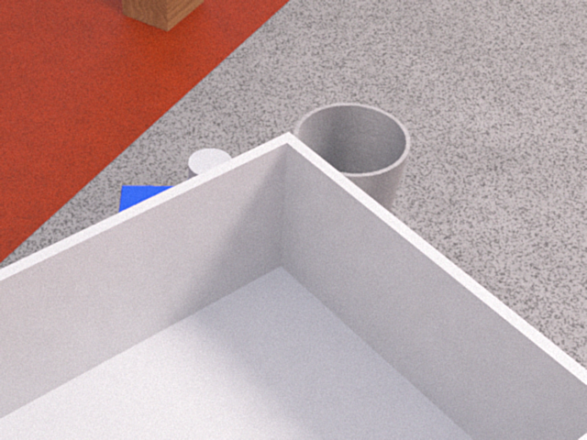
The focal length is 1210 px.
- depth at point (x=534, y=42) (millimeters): 1122
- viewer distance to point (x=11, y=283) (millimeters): 711
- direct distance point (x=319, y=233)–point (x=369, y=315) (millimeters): 65
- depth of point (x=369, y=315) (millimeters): 818
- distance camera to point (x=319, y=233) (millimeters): 824
